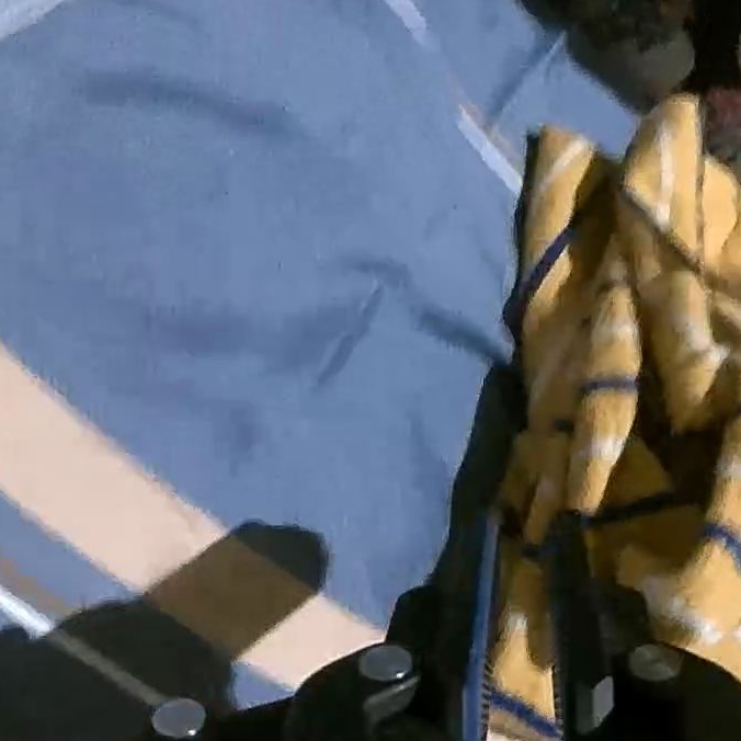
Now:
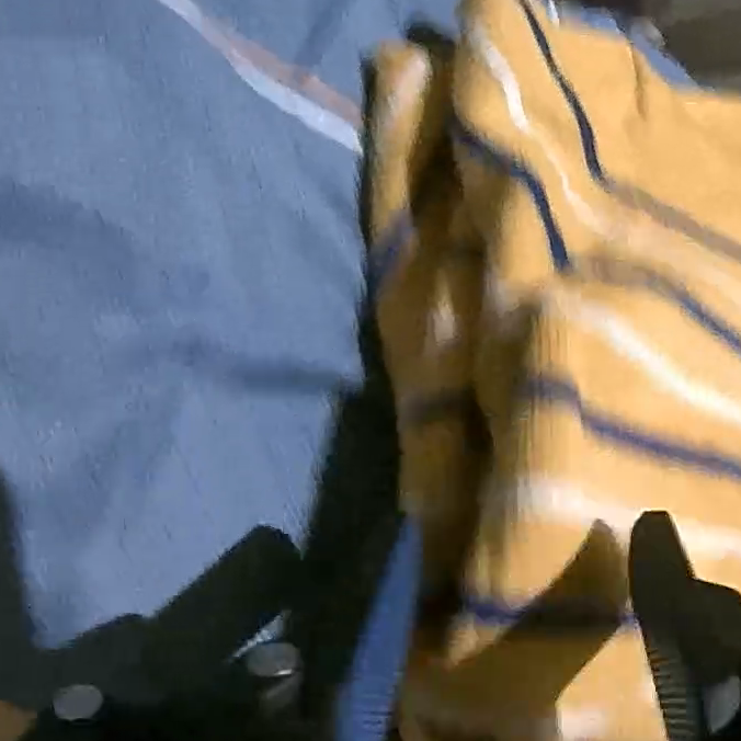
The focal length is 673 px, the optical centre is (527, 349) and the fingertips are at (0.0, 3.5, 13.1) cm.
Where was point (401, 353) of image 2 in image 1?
[542, 350]
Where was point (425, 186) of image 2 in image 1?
[568, 230]
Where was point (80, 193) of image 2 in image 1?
[333, 134]
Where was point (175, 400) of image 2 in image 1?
[375, 308]
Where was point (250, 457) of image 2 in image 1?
[420, 372]
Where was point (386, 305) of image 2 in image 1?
[536, 310]
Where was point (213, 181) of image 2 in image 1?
[425, 167]
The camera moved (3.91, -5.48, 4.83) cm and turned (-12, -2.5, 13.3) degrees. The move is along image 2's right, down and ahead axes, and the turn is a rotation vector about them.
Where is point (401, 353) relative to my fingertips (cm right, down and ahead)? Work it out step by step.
In image 1: (542, 350)
Lens distortion: small
Without the rotation = (542, 350) rotated by (12, 2.5, -13.3) degrees = (555, 201)
Parallax in x = 555 - 401 = 154 px
Pixels from centre = 555 - 527 = 28 px
Depth = (focal length * move right - pixels from centre * move ahead) / parallax = (673 * 3.91 - 28 * 4.83) / 154 = (2631.43 - 135.24) / 154 = 2496.19 / 154 = 16.2 cm
Right of the camera = (x - centre x) * depth / focal length = (401 - 527) * 16.2 / 673 = -3.0 cm
Down from the camera = (y - centre y) * depth / focal length = (353 - 349) * 16.2 / 673 = 0.1 cm
From the fingertips = (right, down, depth) - fingertips = (-3.0, 0.1, 16.2) - (0.0, 3.5, 13.1) = (-3.0, -3.4, 3.1) cm
Between the fingers? no
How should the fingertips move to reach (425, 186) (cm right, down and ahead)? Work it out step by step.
In image 1: (568, 230)
Lens distortion: small
Without the rotation = (568, 230) rotated by (12, 2.5, -13.3) degrees = (553, 67)
Parallax in x = 553 - 425 = 128 px
Pixels from centre = 553 - 527 = 26 px
Depth = (focal length * move right - pixels from centre * move ahead) / parallax = (673 * 3.91 - 26 * 4.83) / 128 = (2631.43 - 125.58) / 128 = 2505.85 / 128 = 19.6 cm
Right of the camera = (x - centre x) * depth / focal length = (425 - 527) * 19.6 / 673 = -3.0 cm
Down from the camera = (y - centre y) * depth / focal length = (186 - 349) * 19.6 / 673 = -4.7 cm
From the fingertips = (right, down, depth) - fingertips = (-3.0, -4.7, 19.6) - (0.0, 3.5, 13.1) = (-3.0, -8.2, 6.5) cm
Between the fingers? no
